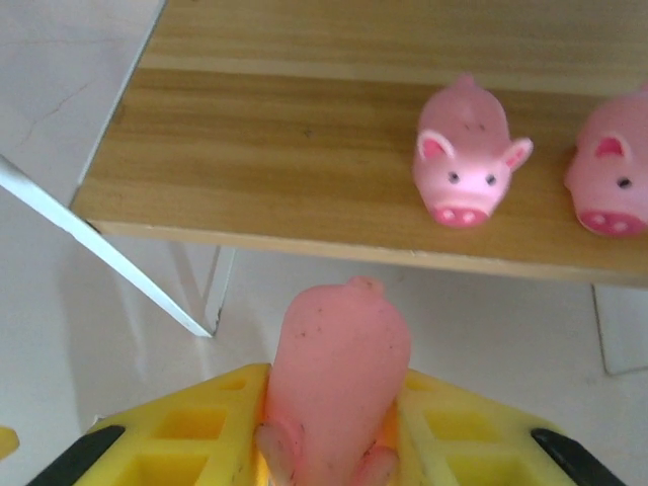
Query: If the pink pig at pixel x=467, y=161 and the neighbour pig at pixel x=340, y=365 were packed into a tray keeping their left-to-right order from the photo, which end would the pink pig at pixel x=467, y=161 go in, right or left?
Result: right
Query: Imagine wiping the image blank with a sideways stroke beginning at the left border. Does the pink pig at pixel x=467, y=161 vanish ahead of the centre point?
Result: no
Query: If the two were slid sideways, each keeping its distance from the camera, until they overlapped in the picture, which of the neighbour pig at pixel x=340, y=365 or the pink pig at pixel x=467, y=161 would be partly hidden?
Result: the pink pig
